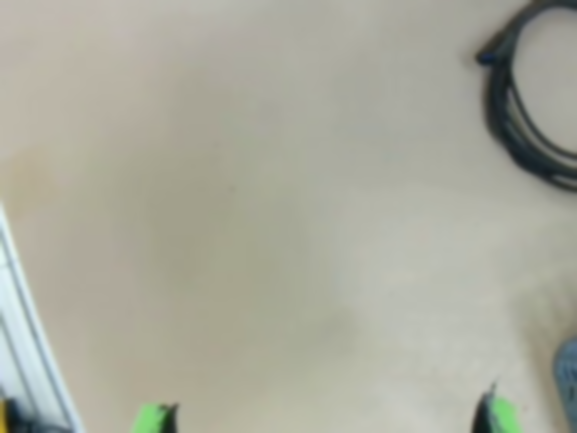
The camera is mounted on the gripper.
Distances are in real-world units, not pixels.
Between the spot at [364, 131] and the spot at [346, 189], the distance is 0.042 metres.
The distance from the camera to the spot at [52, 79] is 0.376 metres.
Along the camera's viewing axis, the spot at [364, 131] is 0.365 metres out.
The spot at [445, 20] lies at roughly 0.377 metres from the camera.
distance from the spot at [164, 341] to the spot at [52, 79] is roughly 0.206 metres
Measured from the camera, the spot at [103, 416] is 0.339 metres away.
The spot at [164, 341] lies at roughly 0.346 metres from the camera.
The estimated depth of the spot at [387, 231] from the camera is 0.354 metres.
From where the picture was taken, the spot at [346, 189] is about 0.359 metres away.
